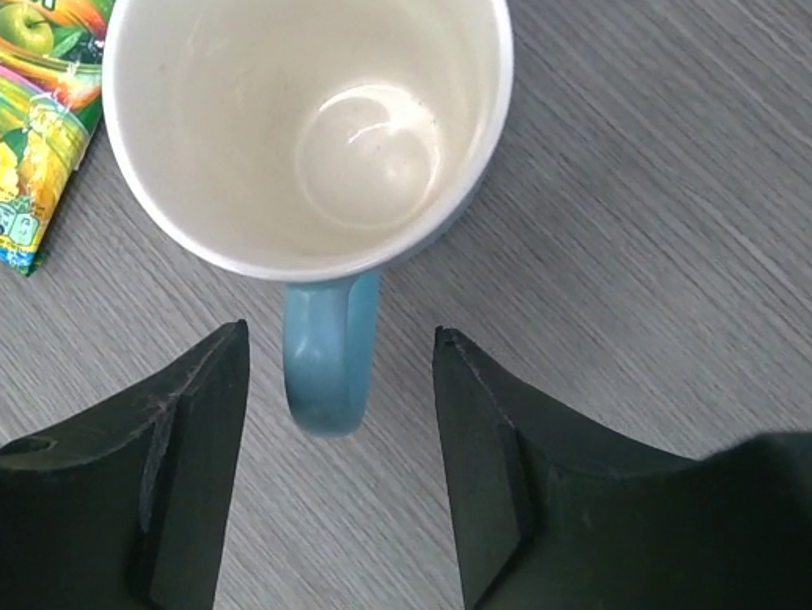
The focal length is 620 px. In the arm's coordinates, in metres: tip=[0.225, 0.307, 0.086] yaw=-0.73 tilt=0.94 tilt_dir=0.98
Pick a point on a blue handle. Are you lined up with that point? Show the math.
Blue handle: pixel (332, 316)
Spot straight below the gripper: (337, 342)
Error right in the picture ≈ 0.003 m
Error up in the picture ≈ 0.007 m
Picture right, in the arm's axes = (cos(yaw), sin(yaw)) = (cos(-0.73), sin(-0.73)) = (0.745, -0.667)
Picture up, in the arm's axes = (-sin(yaw), cos(yaw)) = (0.667, 0.745)
Move = error right × picture right + error up × picture up = 0.003 × (0.745, -0.667) + 0.007 × (0.667, 0.745) = (0.007, 0.003) m
Goal = tip + move = (0.225, 0.307) + (0.007, 0.003) = (0.232, 0.310) m
Length of the move = √(0.007² + 0.003²) = 0.008 m
Lined up (within 0.02 m)? 0.008 < 0.02, so yes
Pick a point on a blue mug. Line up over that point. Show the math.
Blue mug: pixel (310, 57)
Spot straight below the gripper: (337, 342)
Error right in the picture ≈ -0.012 m
Error up in the picture ≈ 0.078 m
Picture right, in the arm's axes = (cos(yaw), sin(yaw)) = (cos(-0.73), sin(-0.73)) = (0.745, -0.667)
Picture up, in the arm's axes = (-sin(yaw), cos(yaw)) = (0.667, 0.745)
Move = error right × picture right + error up × picture up = -0.012 × (0.745, -0.667) + 0.078 × (0.667, 0.745) = (0.043, 0.066) m
Goal = tip + move = (0.225, 0.307) + (0.043, 0.066) = (0.268, 0.373) m
Length of the move = √(0.043² + 0.066²) = 0.079 m
Lined up before moving (within 0.02 m)? 0.079 ≥ 0.02, so no
